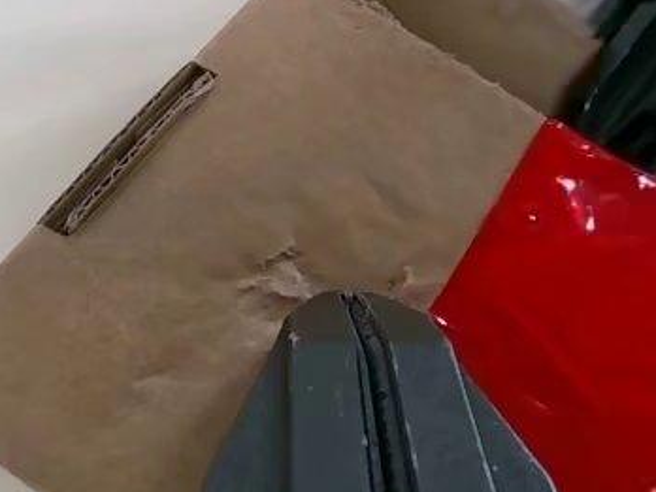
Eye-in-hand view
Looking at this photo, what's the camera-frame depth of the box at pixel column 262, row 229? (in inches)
4.2
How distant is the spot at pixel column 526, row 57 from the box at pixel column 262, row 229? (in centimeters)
8.4
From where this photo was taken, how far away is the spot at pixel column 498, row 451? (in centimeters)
6.6
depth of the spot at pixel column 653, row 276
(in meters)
0.113
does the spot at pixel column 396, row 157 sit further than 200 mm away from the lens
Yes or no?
no
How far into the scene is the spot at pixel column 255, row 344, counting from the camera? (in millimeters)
100
